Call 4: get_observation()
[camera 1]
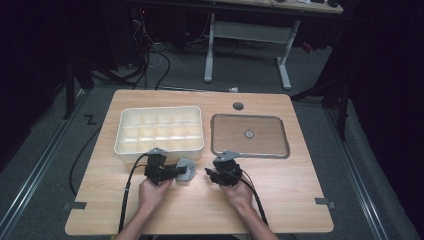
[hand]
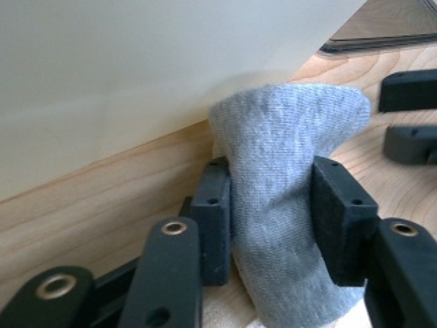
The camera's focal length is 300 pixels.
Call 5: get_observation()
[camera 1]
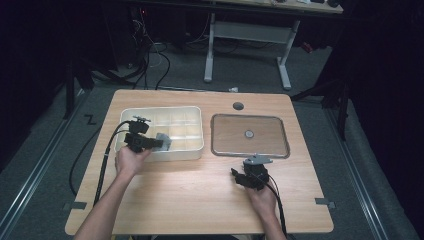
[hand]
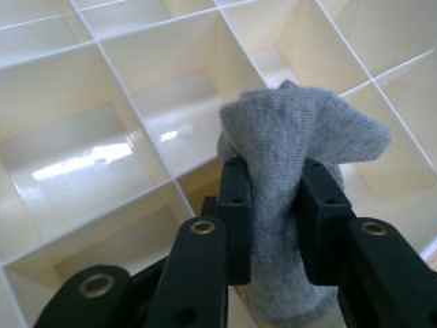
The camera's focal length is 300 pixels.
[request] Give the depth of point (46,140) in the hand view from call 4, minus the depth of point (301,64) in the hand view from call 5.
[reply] -11.9 centimetres.
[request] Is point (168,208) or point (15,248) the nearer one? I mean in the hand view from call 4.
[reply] Point (15,248).
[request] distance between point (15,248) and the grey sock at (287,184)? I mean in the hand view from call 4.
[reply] Around 7.7 centimetres.
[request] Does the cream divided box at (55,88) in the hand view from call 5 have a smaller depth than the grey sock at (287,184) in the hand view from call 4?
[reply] No.
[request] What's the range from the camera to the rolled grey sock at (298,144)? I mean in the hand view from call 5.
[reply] Around 8.7 centimetres.
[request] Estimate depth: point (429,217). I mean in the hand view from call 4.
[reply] Around 16.4 centimetres.
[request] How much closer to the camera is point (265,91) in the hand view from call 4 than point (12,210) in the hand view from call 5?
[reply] 4.0 centimetres.
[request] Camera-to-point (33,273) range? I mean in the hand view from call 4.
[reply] Around 8.4 centimetres.
